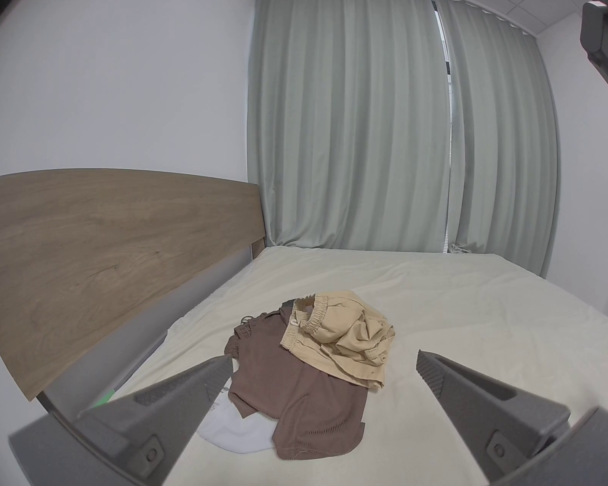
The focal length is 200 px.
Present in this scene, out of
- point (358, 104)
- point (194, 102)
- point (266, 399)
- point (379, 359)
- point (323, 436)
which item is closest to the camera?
point (323, 436)

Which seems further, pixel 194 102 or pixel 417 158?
pixel 417 158

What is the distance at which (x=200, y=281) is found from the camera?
2.580 ft

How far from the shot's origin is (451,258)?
1.178 m

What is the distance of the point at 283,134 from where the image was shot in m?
1.317

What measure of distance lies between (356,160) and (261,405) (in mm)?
1455

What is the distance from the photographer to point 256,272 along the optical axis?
3.255ft

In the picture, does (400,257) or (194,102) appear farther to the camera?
(400,257)

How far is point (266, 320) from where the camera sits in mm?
501

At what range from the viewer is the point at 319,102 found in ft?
4.108

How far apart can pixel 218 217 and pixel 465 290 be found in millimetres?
1209

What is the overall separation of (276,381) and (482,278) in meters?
1.150

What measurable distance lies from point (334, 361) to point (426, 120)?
1624 mm

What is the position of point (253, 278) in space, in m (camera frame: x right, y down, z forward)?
(-0.240, 0.165, 0.916)

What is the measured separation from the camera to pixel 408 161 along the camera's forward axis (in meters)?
1.269

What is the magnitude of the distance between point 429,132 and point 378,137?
15.47 inches

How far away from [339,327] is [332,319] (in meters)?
0.023

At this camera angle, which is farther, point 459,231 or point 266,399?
point 459,231

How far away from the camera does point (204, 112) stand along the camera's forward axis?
0.863m

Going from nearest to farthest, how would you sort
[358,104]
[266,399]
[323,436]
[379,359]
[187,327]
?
[323,436], [266,399], [379,359], [187,327], [358,104]

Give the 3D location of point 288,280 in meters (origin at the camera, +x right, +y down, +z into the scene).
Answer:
(-0.072, 0.172, 0.896)

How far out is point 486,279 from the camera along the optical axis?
794mm

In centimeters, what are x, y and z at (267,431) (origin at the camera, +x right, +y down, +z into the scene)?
(-6.8, 30.8, 24.0)
